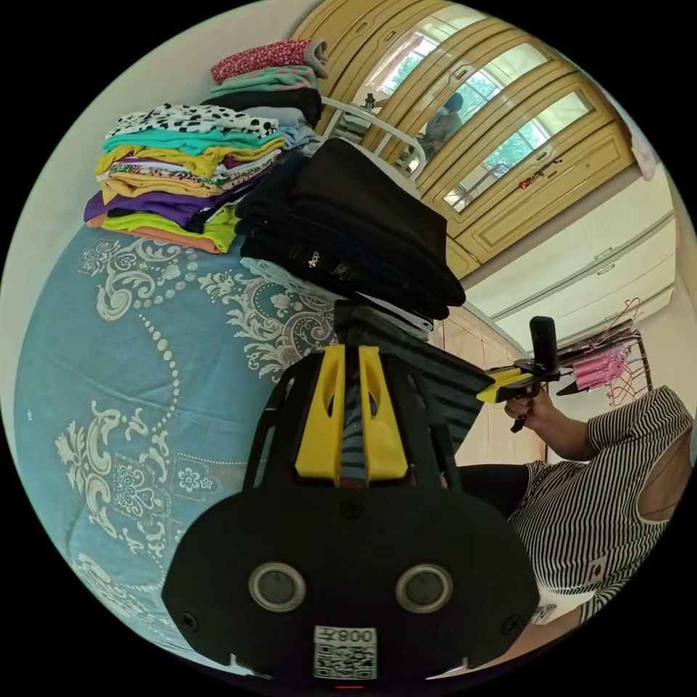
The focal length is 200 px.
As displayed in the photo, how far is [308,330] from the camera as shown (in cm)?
52.7

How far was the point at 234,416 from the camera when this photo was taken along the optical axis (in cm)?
39.1

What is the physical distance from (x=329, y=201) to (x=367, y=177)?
249 millimetres

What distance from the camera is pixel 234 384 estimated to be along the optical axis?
0.41 meters

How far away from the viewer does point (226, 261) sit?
18.90 inches

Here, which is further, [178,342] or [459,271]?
[459,271]

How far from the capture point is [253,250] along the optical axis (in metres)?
0.42

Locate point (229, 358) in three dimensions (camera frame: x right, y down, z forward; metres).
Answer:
(-0.279, 0.006, 0.423)

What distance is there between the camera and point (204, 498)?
298 mm

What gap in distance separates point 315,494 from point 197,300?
0.56 meters

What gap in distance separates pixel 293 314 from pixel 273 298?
0.07 meters

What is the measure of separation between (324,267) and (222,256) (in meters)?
0.32

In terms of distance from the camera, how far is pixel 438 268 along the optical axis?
40.8cm

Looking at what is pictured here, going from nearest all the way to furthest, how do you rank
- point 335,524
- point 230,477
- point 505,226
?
point 335,524 < point 230,477 < point 505,226

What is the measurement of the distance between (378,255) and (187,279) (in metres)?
0.49

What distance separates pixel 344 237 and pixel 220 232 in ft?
1.16

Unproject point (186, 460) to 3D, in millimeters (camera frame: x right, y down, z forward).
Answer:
(-342, 220, 312)

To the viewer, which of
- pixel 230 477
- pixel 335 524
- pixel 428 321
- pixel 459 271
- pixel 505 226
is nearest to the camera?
pixel 335 524

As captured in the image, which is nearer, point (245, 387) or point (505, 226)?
point (245, 387)

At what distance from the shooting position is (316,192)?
0.997ft

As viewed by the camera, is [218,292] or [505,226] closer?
[218,292]

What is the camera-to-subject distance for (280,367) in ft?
1.54

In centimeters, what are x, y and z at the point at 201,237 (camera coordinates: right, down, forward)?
(-39.5, -31.5, 40.2)
